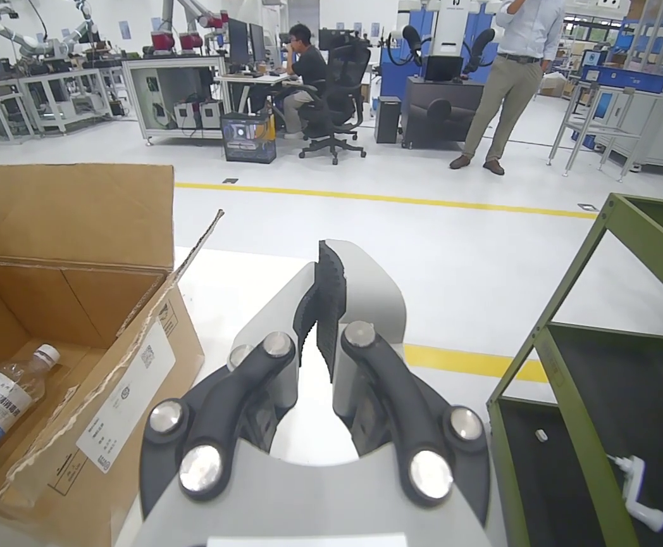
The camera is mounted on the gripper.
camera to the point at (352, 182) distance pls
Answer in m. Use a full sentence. Judging by eye, the point at (352, 182) is 2.47 metres from the camera.
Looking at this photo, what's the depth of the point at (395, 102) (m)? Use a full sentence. In this image, the depth of the point at (395, 102) is roughly 3.09 metres.
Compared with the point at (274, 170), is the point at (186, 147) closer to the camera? No.
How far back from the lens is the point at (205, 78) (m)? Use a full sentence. From the viewpoint of this photo, the point at (205, 78) is 3.12 metres away.
